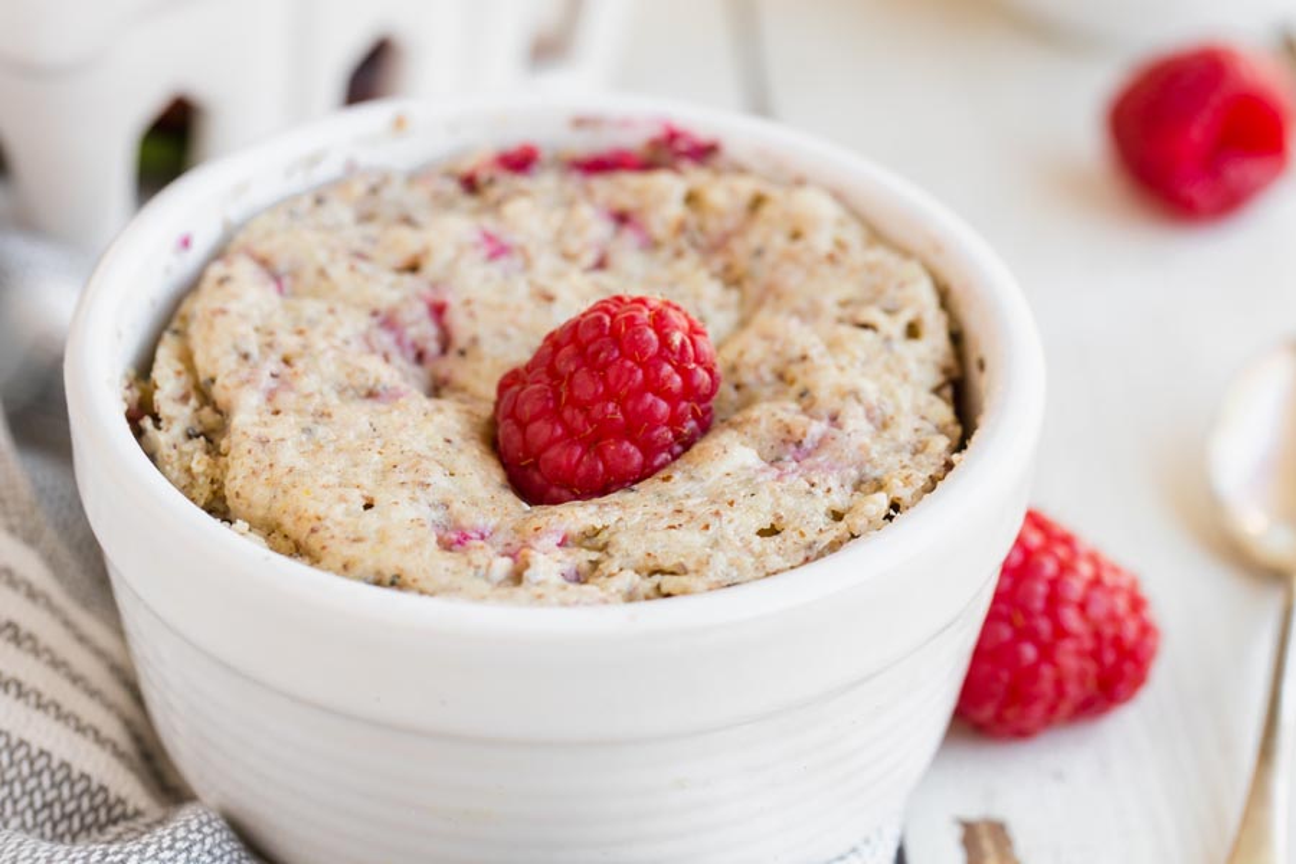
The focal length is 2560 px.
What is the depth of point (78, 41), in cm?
29.9
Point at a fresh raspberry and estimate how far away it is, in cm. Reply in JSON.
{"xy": [605, 401], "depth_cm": 23.5}
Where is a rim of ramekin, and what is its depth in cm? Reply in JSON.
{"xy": [677, 612], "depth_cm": 21.5}
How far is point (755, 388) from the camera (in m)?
0.251
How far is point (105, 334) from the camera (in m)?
0.241
